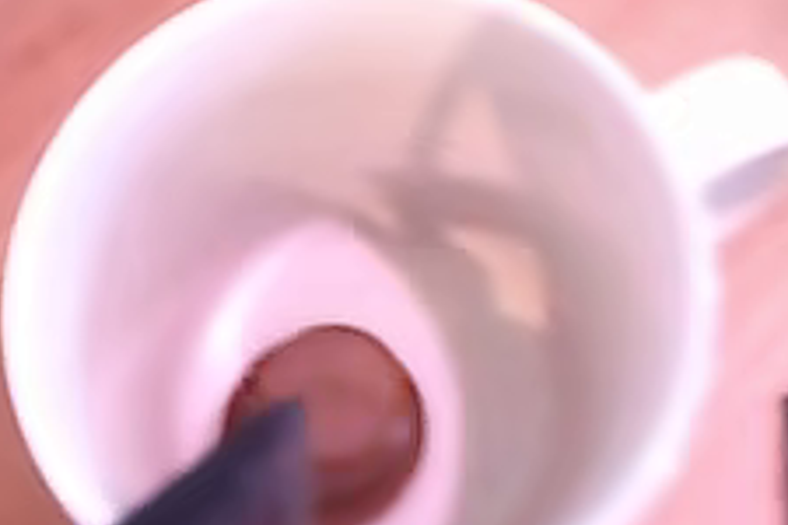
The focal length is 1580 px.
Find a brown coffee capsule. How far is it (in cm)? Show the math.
Position in the image: (334, 411)
Edges: (273, 349), (396, 497)
Span in the image = √((396 - 273)² + (497 - 349)²) = 192 px
Actual span ≈ 3.0 cm
Distance from the camera = focal length · actual span / span in the image = 1580 · 3.0 / 192 = 24.7 cm
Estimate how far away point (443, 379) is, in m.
0.251
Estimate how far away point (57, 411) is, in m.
0.173
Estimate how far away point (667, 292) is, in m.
0.184
